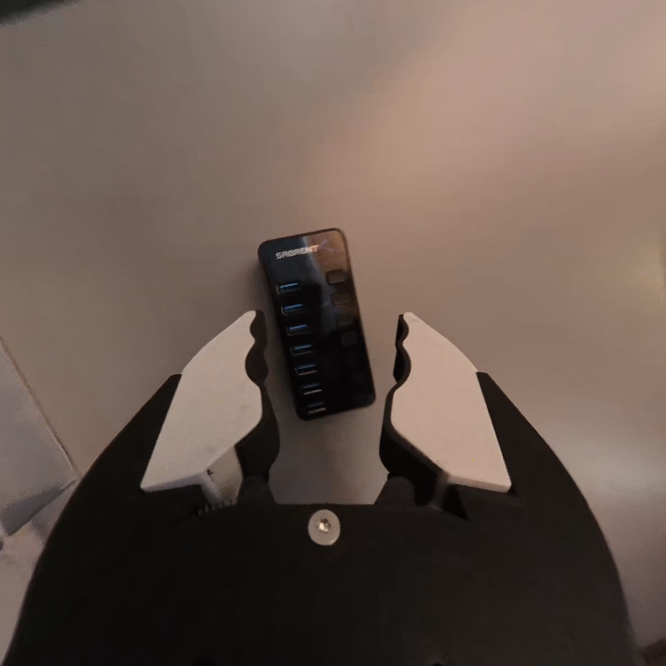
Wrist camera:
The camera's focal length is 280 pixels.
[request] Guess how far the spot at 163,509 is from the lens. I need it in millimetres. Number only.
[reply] 56
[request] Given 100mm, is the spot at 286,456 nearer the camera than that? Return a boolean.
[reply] false
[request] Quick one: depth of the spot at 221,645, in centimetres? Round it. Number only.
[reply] 4
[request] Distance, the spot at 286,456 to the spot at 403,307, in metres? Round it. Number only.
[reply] 0.13
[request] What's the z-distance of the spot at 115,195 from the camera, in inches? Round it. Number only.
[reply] 6
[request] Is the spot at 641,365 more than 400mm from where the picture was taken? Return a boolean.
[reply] false
